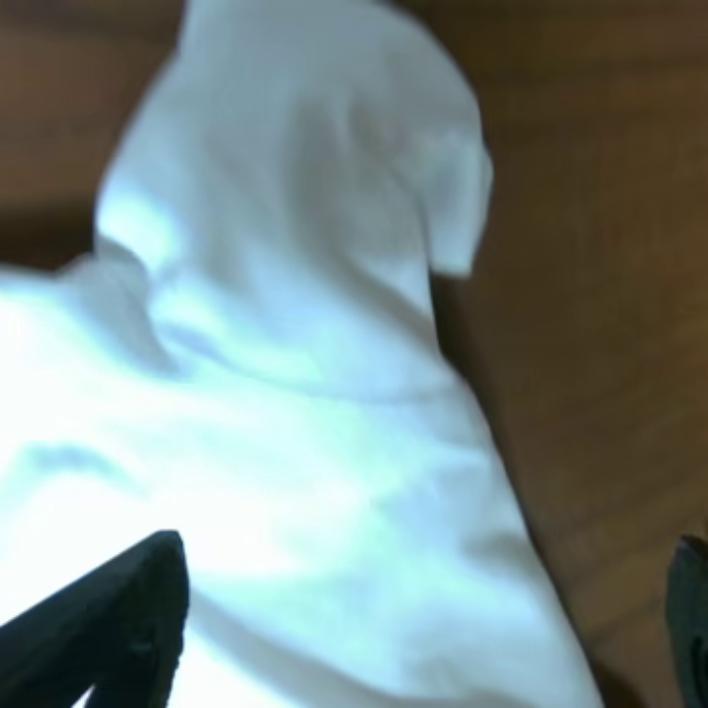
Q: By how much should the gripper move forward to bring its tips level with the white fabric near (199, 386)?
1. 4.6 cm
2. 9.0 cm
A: 2. 9.0 cm
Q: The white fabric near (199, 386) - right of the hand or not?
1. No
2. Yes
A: 1. No
